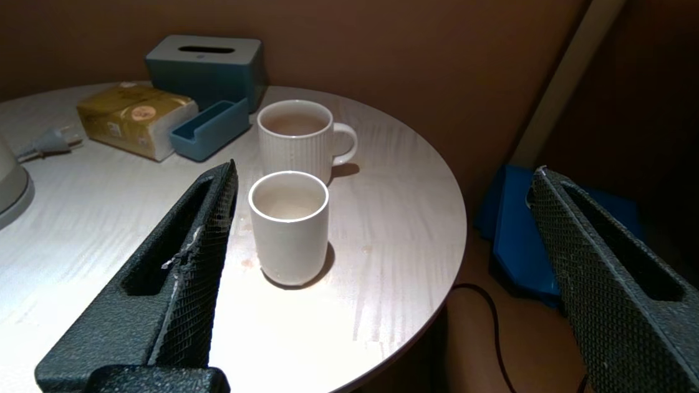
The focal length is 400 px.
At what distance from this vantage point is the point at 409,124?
858 mm

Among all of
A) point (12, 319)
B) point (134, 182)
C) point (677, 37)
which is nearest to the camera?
point (12, 319)

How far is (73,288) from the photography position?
16.23 inches

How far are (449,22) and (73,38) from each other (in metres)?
0.68

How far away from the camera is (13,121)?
63.6 cm

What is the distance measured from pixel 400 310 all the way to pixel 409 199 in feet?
0.57

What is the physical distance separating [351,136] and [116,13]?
502mm

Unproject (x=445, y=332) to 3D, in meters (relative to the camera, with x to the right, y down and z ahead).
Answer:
(0.186, 0.262, 0.774)

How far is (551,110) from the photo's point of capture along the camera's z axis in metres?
0.80

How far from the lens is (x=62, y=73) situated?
76.5 cm

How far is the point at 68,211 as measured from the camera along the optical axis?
495 millimetres

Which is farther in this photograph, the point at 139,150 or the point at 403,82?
the point at 403,82

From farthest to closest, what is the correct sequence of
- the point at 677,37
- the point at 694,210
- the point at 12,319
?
the point at 694,210
the point at 677,37
the point at 12,319

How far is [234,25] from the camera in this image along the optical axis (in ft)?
2.33

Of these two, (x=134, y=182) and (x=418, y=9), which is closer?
(x=134, y=182)

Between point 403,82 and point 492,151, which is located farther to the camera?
point 492,151

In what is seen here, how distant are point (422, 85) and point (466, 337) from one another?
49.0 centimetres

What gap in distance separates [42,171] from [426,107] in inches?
26.01

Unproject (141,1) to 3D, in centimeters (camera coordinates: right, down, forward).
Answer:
(-35.4, -33.3, 68.1)

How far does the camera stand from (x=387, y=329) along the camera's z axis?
15.00 inches

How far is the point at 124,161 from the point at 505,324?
0.70 metres

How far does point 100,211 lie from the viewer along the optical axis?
49.7 centimetres

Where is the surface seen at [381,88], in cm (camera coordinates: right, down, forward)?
(6.5, -21.7, 79.9)
